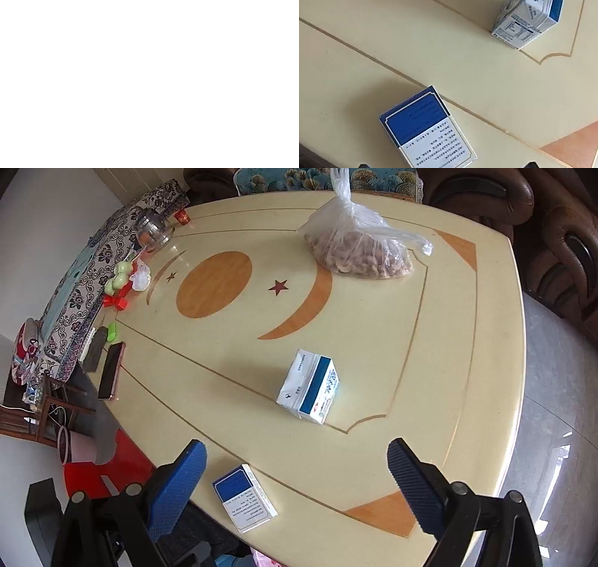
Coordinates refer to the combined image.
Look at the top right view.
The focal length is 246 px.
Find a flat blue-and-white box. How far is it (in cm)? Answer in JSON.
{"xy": [428, 138], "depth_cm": 23.0}
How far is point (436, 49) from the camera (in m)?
0.267
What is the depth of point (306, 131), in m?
0.224
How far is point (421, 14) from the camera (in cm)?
26.9
